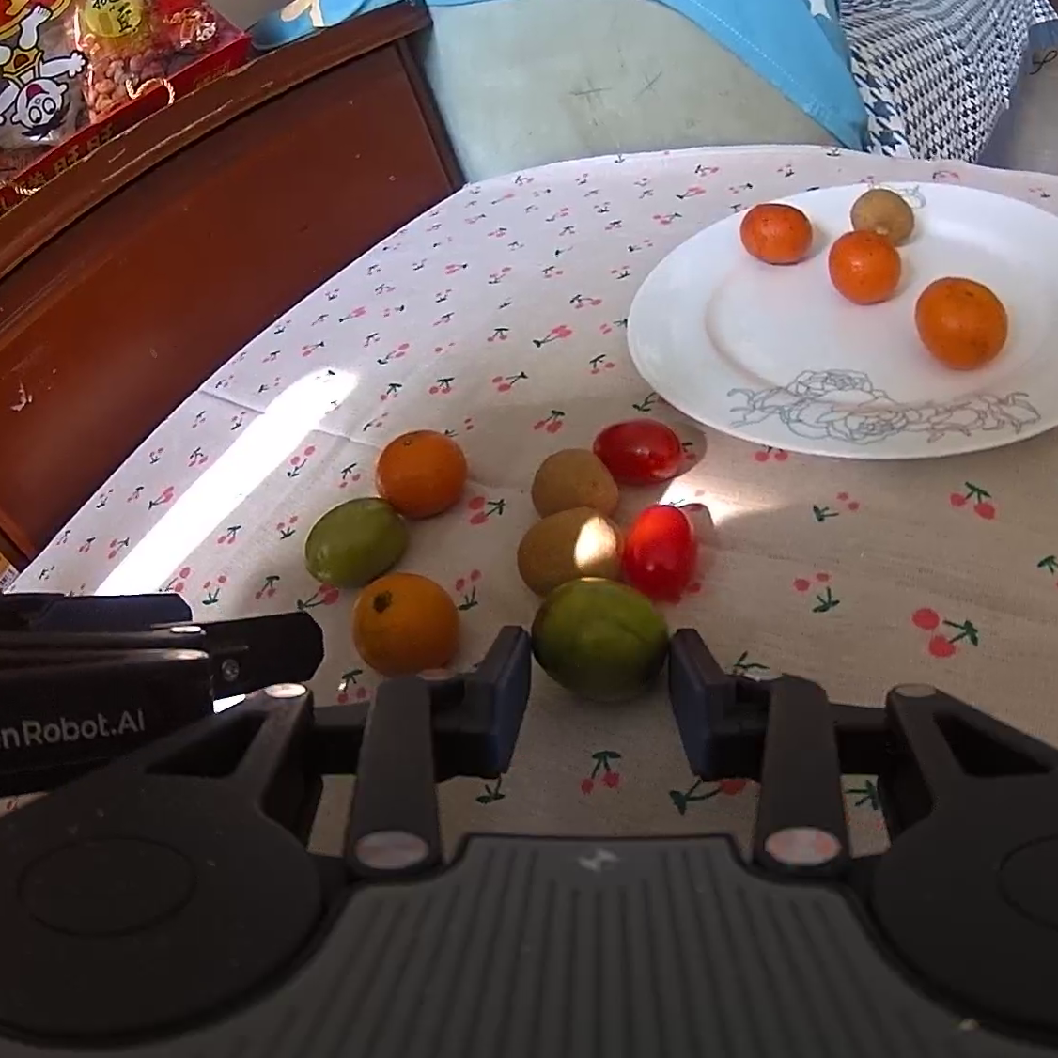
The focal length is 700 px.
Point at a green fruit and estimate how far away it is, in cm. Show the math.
Pixel: (597, 634)
Opposite edges: (544, 601), (655, 675)
Apparent size = √((655 − 544)² + (675 − 601)²) = 133 px
Physical size ≈ 2.8 cm
Distance from the camera = focal length × physical size / apparent size = 700 × 2.8 / 133 = 14.7 cm
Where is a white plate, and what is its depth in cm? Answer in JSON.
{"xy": [748, 346], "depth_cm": 26.0}
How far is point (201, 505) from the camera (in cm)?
29.7
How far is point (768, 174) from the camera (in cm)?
38.7
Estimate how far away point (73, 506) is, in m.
0.350
